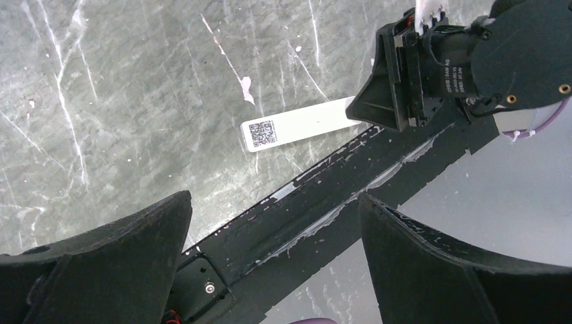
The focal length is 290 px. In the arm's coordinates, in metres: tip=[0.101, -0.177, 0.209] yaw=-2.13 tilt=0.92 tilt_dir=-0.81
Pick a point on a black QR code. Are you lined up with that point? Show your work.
Black QR code: pixel (263, 131)
Spot straight below the gripper: (226, 177)
Gap right in the image ≈ 0.037 m
Gap up in the image ≈ 0.052 m
Image right, in the arm's axes = (cos(yaw), sin(yaw)) = (cos(-2.13), sin(-2.13)) = (-0.531, -0.848)
Image up, in the arm's axes = (-sin(yaw), cos(yaw)) = (0.848, -0.531)
Move = gap right × image right + gap up × image up = 0.037 × (-0.531, -0.848) + 0.052 × (0.848, -0.531) = (0.024, -0.059) m
Goal = tip + move = (0.101, -0.177) + (0.024, -0.059) = (0.125, -0.236) m
Length of the move = √(0.024² + (-0.059)²) = 0.064 m
Lined up (within 0.02 m)? 0.064 ≥ 0.02, so no
